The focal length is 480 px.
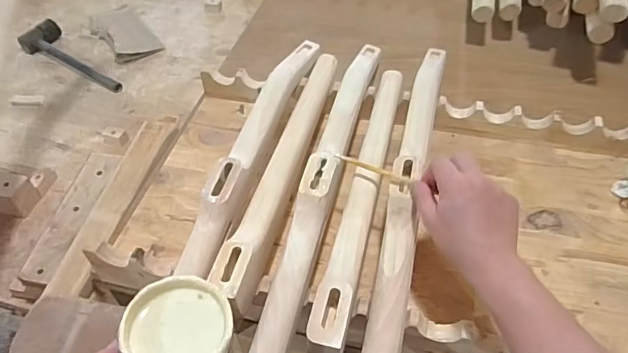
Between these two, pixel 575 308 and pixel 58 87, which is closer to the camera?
pixel 575 308

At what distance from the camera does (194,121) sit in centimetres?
73.7

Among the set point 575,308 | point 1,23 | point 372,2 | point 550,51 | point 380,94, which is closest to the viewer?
point 575,308

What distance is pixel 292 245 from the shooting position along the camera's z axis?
487mm

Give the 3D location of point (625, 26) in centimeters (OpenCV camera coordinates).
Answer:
(56.9, -27.5, 89.7)

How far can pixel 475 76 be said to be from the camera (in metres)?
0.822

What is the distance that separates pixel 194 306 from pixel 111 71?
908 millimetres

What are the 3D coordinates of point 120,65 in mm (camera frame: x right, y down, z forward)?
(-452, -258, 1126)

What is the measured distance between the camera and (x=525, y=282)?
39.3 centimetres

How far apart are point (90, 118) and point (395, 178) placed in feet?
2.455

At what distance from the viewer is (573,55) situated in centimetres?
85.0

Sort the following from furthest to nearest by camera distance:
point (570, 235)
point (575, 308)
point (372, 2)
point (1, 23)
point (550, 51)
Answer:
point (372, 2)
point (550, 51)
point (1, 23)
point (570, 235)
point (575, 308)

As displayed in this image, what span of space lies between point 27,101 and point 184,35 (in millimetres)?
389

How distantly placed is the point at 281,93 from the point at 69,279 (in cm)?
35.9

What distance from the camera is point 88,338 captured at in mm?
376

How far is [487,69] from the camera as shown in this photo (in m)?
0.834

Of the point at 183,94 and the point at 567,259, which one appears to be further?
the point at 183,94

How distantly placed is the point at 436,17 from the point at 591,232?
1.734 ft

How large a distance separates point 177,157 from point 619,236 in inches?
22.55

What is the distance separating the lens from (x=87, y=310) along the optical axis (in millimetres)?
391

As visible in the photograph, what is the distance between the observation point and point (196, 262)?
0.485 m

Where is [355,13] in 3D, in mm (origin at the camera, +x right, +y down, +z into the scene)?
(83, -326, 971)

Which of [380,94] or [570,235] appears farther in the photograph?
[380,94]
